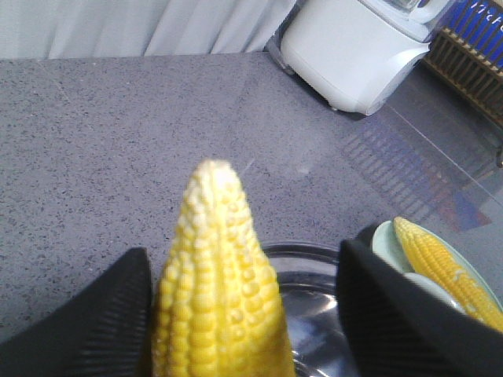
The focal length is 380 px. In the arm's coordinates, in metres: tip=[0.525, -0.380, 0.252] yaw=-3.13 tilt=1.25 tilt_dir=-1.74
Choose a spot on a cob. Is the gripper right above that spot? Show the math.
Cob: at (221, 320)
Where the gripper would land: (242, 267)
Gap right in the image ≈ -0.009 m
Gap up in the image ≈ -0.022 m
Image right, in the arm's axes = (cos(yaw), sin(yaw)) = (cos(-3.13), sin(-3.13)) = (-1.000, -0.012)
Image up, in the arm's axes = (-sin(yaw), cos(yaw)) = (0.012, -1.000)
Move = gap right × image right + gap up × image up = -0.009 × (-1.000, -0.012) + (-0.022) × (0.012, -1.000) = (0.009, 0.022) m
Goal = tip + move = (0.525, -0.380) + (0.009, 0.022) = (0.534, -0.358) m
Length of the move = √(0.009² + 0.022²) = 0.024 m
Lined up (within 0.02 m)? 0.024 ≥ 0.02, so no
